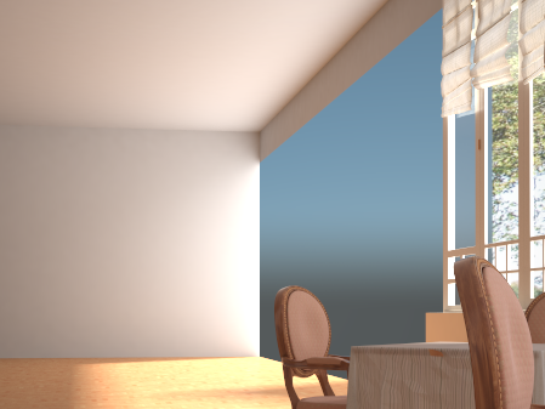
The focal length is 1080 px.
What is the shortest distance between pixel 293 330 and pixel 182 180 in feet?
47.6

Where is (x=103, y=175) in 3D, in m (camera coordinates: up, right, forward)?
(0.50, -2.94, 18.81)

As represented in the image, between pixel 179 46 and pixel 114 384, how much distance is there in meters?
4.17

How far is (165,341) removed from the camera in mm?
18707

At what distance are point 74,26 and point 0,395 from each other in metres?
4.33

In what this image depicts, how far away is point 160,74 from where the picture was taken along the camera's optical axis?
579 inches

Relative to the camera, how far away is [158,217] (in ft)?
62.0

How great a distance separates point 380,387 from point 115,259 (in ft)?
49.1

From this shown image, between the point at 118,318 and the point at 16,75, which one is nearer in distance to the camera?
the point at 16,75

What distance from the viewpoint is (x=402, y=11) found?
424 inches

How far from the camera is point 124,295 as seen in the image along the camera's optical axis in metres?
18.7

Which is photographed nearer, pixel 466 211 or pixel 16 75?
pixel 466 211

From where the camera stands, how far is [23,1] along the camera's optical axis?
11293 mm

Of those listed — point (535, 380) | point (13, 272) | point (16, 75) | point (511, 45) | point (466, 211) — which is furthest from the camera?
point (13, 272)

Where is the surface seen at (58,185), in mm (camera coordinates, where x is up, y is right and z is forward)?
(329, -3695, 18666)

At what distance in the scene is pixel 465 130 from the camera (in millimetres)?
8620

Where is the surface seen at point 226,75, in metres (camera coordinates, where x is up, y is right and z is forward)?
(1.73, -0.63, 14.79)

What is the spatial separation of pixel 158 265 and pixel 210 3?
8.21 m

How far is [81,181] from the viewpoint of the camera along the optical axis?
18737 mm

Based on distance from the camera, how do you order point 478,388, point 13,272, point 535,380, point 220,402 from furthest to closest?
point 13,272 > point 220,402 > point 535,380 > point 478,388

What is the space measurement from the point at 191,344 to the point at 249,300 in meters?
1.29

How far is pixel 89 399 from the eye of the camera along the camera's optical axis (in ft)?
31.8

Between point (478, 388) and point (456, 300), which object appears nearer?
point (478, 388)
